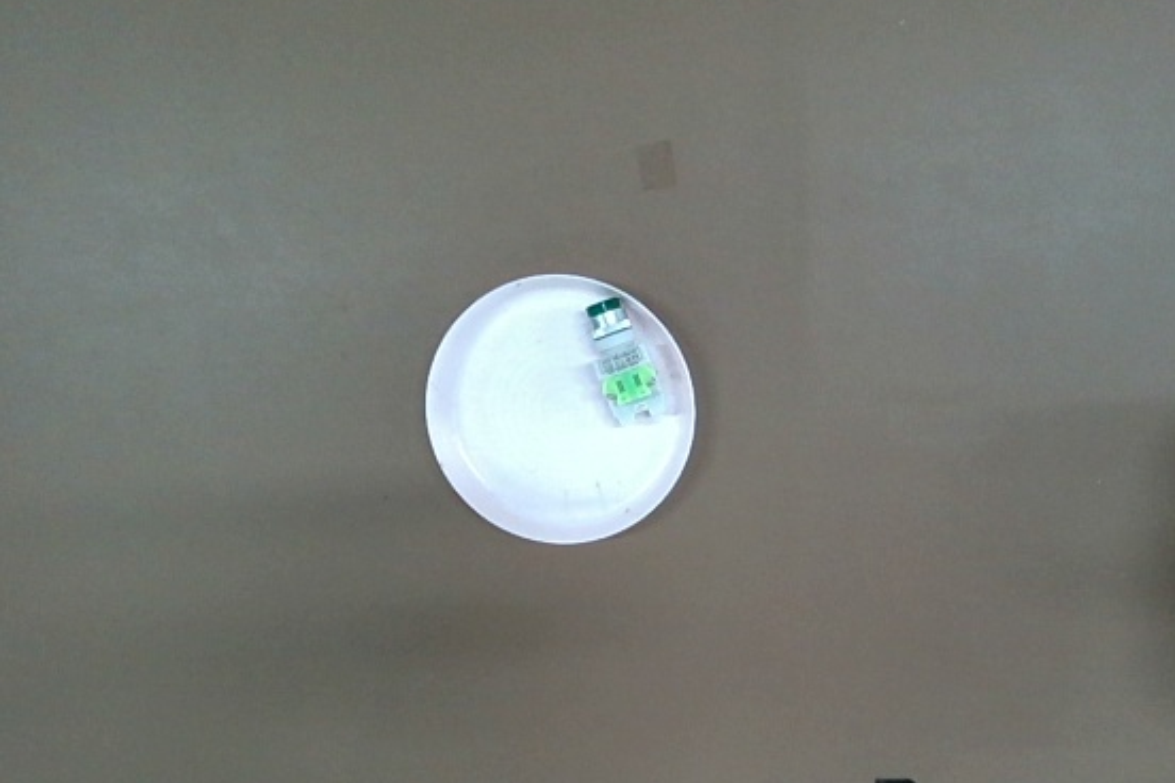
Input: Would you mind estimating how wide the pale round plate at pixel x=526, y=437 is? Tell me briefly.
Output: Close to 19 cm.
